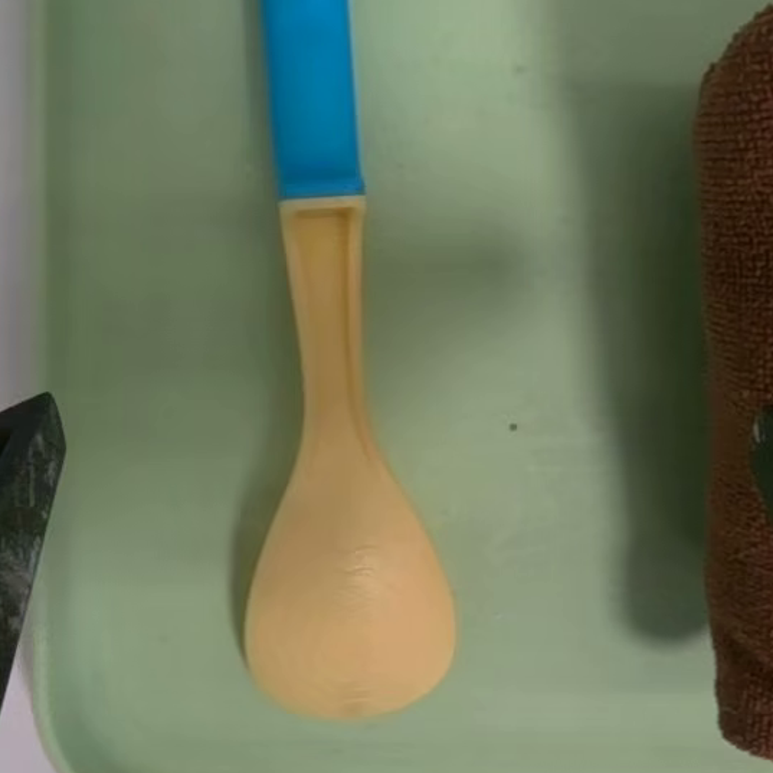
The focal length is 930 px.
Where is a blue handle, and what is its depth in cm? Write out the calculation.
Position in the image: (297, 101)
Opposite edges: (266, 66), (351, 59)
Apparent size = √((351 − 266)² + (66 − 59)²) = 85 px
True size ≈ 1.4 cm
Distance = focal length × true size / apparent size = 930 × 1.4 / 85 = 15.3 cm
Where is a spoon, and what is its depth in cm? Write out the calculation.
Position in the image: (349, 619)
Opposite edges: (350, 45), (350, 717)
Apparent size = 717 − 45 = 672 px
True size ≈ 12.6 cm
Distance = focal length × true size / apparent size = 930 × 12.6 / 672 = 17.4 cm
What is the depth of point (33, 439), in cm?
11.0
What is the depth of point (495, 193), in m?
0.171
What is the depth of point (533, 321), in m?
0.177
